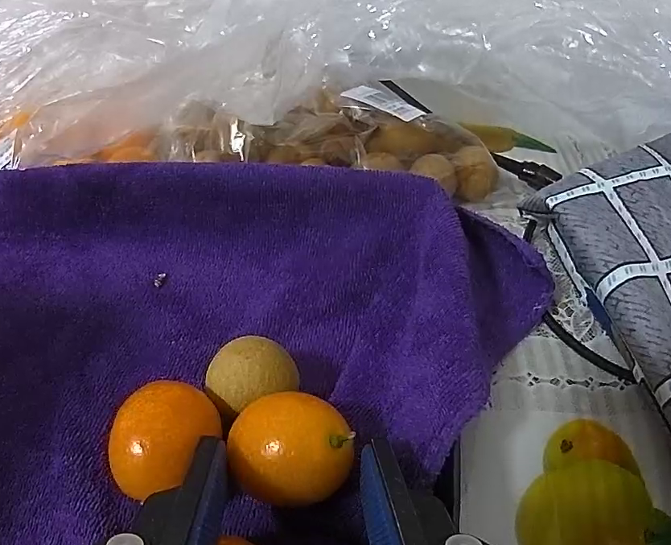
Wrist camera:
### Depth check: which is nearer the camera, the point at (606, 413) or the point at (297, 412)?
the point at (297, 412)

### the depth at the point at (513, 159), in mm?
248 millimeters

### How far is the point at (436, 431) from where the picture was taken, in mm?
116 millimeters

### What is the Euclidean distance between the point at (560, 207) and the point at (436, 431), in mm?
111 millimeters

